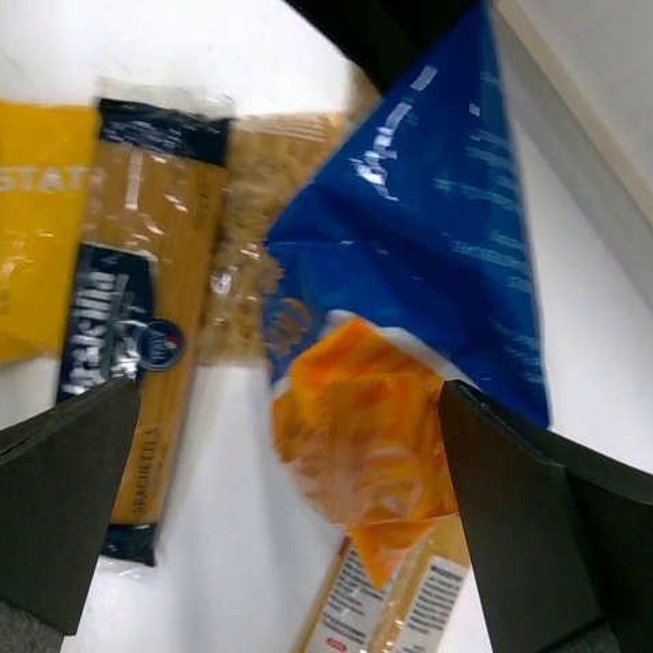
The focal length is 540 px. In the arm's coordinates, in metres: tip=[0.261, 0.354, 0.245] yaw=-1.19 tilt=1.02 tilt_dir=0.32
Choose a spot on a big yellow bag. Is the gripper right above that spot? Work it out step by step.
Big yellow bag: at (27, 153)
Where the gripper would land: (286, 391)
Offset right in the image ≈ -0.155 m
Offset up in the image ≈ 0.149 m
Image right, in the arm's axes = (cos(yaw), sin(yaw)) = (cos(-1.19), sin(-1.19)) = (0.372, -0.928)
Image up, in the arm's axes = (-sin(yaw), cos(yaw)) = (0.928, 0.372)
Move = offset right × image right + offset up × image up = -0.155 × (0.372, -0.928) + 0.149 × (0.928, 0.372) = (0.081, 0.199) m
Target = tip + move = (0.261, 0.354) + (0.081, 0.199) = (0.342, 0.553) m
Distance to move = √(0.081² + 0.199²) = 0.215 m
Lined up (within 0.02 m)? 0.215 ≥ 0.02, so no
